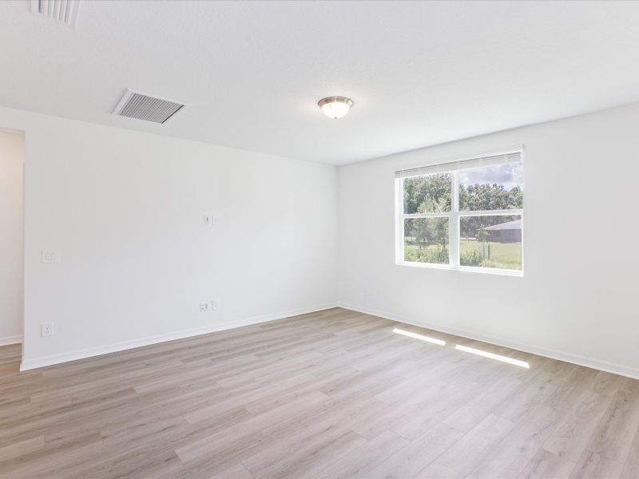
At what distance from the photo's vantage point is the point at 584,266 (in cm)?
329

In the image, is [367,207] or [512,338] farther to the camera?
[367,207]

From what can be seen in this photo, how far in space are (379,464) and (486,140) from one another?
143 inches

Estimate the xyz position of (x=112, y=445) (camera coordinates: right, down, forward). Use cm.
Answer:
(-129, 129, 208)

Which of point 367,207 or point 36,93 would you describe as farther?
point 367,207

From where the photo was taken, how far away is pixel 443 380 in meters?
2.99

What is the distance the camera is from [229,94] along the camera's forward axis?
2.81m

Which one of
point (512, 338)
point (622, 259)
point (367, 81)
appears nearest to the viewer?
point (367, 81)

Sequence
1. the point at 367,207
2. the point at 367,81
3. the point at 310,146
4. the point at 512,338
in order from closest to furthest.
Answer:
the point at 367,81 < the point at 512,338 < the point at 310,146 < the point at 367,207

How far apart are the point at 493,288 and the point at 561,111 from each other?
1.98 meters

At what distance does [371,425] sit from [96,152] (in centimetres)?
379

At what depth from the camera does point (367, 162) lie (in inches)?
212

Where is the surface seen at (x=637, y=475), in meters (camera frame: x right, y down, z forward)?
(1.73, 1.29, 1.81)

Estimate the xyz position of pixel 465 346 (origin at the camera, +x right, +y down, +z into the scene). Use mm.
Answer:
(1695, 1240, 3869)

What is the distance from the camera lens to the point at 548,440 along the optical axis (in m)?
2.12

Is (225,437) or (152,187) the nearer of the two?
(225,437)

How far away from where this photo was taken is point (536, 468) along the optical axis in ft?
6.14

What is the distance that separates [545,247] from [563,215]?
0.36 m

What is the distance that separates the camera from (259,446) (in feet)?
6.81

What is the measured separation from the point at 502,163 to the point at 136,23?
12.3 ft

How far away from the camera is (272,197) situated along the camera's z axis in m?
5.07

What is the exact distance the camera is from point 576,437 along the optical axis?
7.03ft

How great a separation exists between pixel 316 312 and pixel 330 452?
11.4 feet
